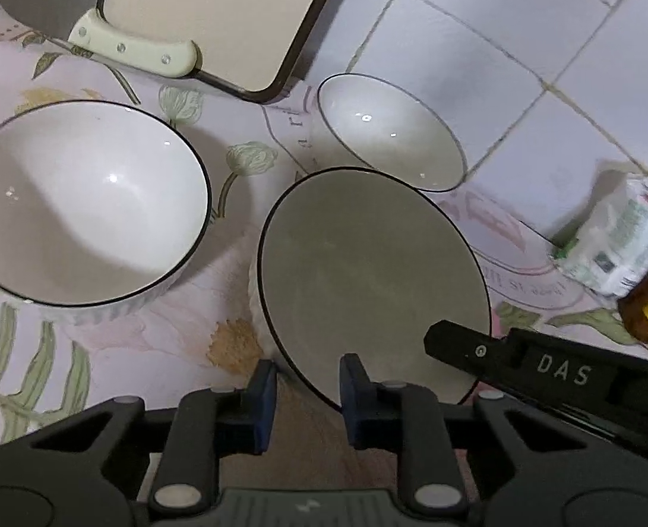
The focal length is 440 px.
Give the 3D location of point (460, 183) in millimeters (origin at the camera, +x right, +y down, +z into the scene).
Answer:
(94, -55, 293)

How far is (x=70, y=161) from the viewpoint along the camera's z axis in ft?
0.659

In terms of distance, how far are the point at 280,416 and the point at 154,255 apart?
106 millimetres

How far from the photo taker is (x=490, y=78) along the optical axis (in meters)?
0.340

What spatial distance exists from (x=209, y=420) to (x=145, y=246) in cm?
16.7

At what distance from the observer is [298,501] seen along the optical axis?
6.0cm

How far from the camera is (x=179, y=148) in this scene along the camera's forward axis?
207 millimetres

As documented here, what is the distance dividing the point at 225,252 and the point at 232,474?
125 mm

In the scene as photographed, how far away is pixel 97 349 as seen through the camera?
0.631 ft

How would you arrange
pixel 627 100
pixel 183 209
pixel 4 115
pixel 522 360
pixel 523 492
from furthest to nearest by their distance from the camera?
pixel 627 100 > pixel 4 115 > pixel 183 209 > pixel 522 360 > pixel 523 492

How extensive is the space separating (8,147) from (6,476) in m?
0.180

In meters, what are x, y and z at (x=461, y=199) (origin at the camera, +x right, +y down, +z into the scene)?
(0.128, -0.060, 0.397)

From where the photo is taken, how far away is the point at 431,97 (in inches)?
14.55

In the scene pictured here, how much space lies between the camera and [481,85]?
1.142ft

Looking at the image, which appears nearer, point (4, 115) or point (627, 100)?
point (4, 115)

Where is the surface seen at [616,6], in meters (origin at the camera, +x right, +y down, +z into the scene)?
(0.239, -0.206, 0.254)

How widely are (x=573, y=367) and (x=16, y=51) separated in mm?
395

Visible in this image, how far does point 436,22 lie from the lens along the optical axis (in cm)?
31.6

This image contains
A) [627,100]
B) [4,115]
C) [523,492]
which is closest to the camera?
[523,492]

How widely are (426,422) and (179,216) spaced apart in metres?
0.160

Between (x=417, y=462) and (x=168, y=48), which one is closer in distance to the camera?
(x=417, y=462)

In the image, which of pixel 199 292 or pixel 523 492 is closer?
pixel 523 492

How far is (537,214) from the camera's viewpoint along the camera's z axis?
1.408 ft
